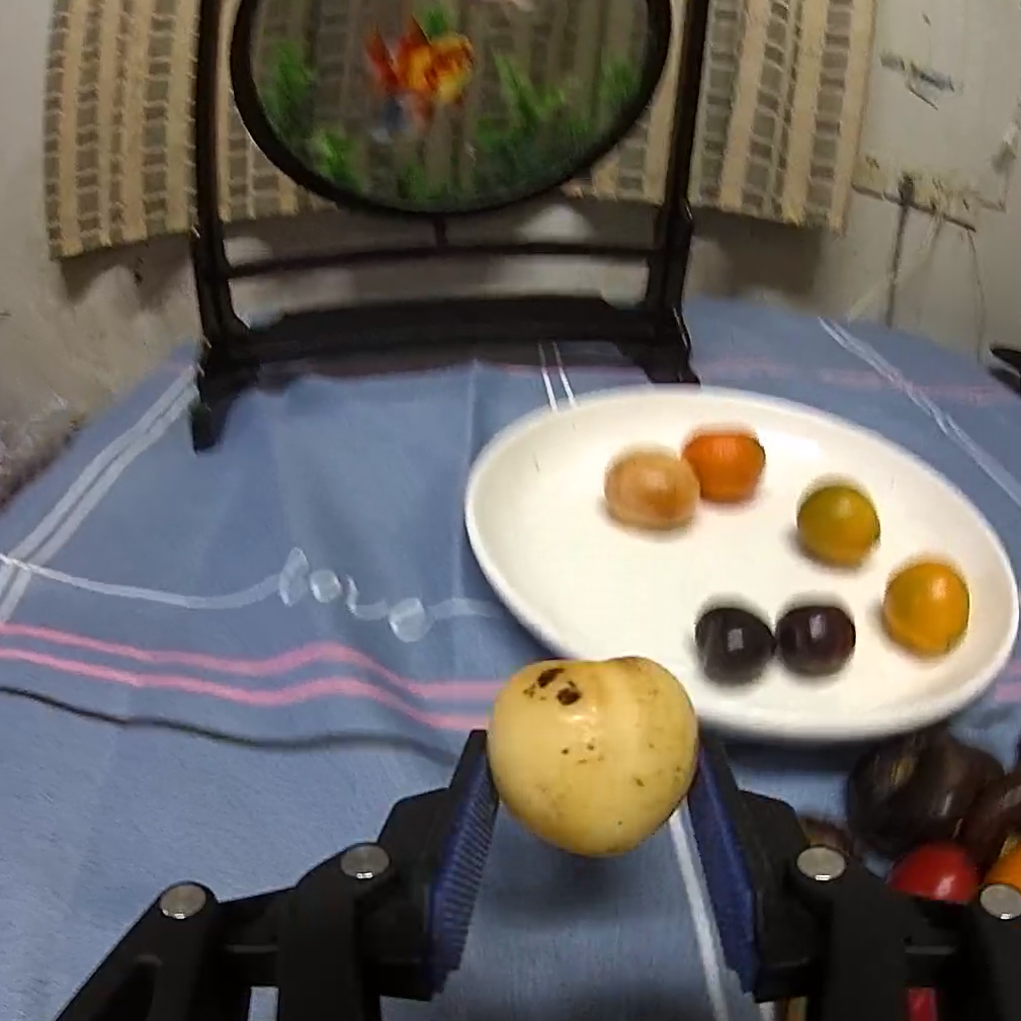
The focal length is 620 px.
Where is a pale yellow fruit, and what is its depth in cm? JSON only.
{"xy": [591, 754], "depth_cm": 9.7}
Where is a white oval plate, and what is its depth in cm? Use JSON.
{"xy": [549, 541], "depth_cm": 28.1}
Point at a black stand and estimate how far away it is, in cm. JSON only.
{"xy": [449, 76], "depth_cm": 30.4}
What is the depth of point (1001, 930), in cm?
5.7
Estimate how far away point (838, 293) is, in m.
1.07
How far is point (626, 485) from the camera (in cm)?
28.3
